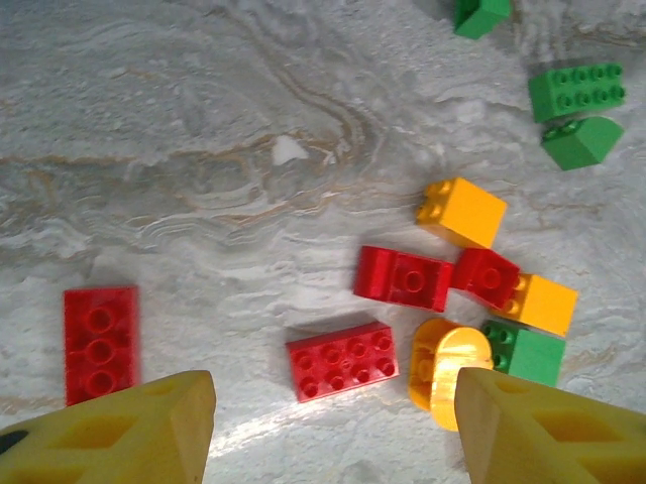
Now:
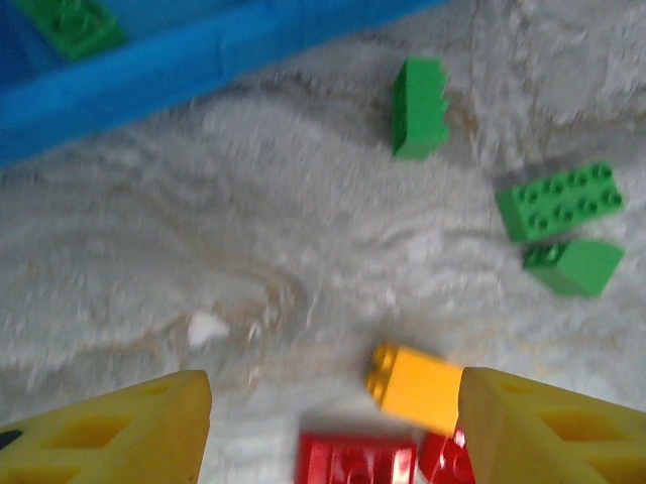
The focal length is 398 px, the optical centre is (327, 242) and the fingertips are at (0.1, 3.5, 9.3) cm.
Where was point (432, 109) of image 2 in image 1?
out of view
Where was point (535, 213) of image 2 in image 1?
[562, 94]
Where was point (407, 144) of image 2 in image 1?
[476, 14]
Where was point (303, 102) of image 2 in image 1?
out of view
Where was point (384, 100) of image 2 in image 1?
out of view
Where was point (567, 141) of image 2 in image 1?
[586, 47]
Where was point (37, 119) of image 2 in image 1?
out of view
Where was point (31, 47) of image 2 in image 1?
out of view
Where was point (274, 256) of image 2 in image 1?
[350, 98]
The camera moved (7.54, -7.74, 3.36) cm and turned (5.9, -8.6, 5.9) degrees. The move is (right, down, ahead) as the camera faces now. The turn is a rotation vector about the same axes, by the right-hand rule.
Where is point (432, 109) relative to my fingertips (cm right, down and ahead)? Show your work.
In image 1: out of view, so can't triangulate
Depth by eye ≈ 21.0 cm
Right of the camera = (x − centre x) × depth / focal length = (432 − 327) × 21.0 / 398 = 5.5 cm
Down from the camera = (y − centre y) × depth / focal length = (109 − 242) × 21.0 / 398 = -7.0 cm
Offset = (right, down, depth) − fingertips = (5.5, -7.0, 21.0) − (0.1, 3.5, 9.3) = (5.4, -10.5, 11.7) cm
Between the fingers? no
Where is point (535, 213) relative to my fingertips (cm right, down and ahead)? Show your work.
In image 1: (562, 94)
Lens distortion: small
Without the rotation = (562, 94) rotated by (-5.9, 8.6, -5.9) degrees = (623, 99)
Parallax in y = 99 − 213 = -114 px
Pixels from centre = 99 − 242 = -143 px
Depth = (focal length × move down − pixels from centre × move ahead) / parallax = (398 × (-7.74) − (-143) × 3.36) / (-114) = (-3080.52 − (-480.48)) / (-114) = -2600.04 / (-114) = 22.8 cm
Right of the camera = (x − centre x) × depth / focal length = (535 − 327) × 22.8 / 398 = 11.9 cm
Down from the camera = (y − centre y) × depth / focal length = (213 − 242) × 22.8 / 398 = -1.7 cm
Offset = (right, down, depth) − fingertips = (11.9, -1.7, 22.8) − (0.1, 3.5, 9.3) = (11.8, -5.2, 13.5) cm
Between the fingers? no
